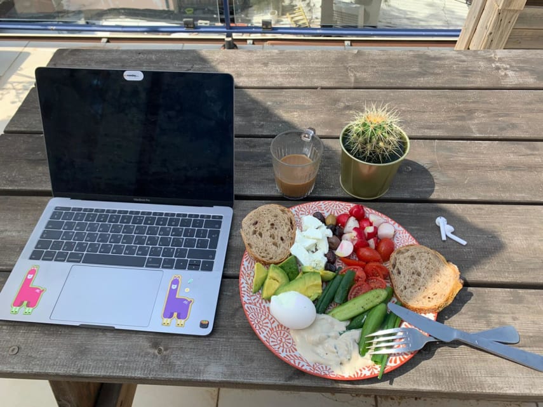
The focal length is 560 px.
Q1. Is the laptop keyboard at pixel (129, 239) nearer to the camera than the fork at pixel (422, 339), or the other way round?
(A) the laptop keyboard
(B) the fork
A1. B

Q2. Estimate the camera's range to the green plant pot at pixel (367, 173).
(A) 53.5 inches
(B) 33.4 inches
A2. B

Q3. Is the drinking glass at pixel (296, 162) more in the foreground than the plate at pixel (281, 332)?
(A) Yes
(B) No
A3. B

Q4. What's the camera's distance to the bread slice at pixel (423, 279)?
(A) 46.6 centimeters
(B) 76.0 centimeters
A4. B

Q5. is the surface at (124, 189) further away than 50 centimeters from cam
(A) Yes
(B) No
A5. A

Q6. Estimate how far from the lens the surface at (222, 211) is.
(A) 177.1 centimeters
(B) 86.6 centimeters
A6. B

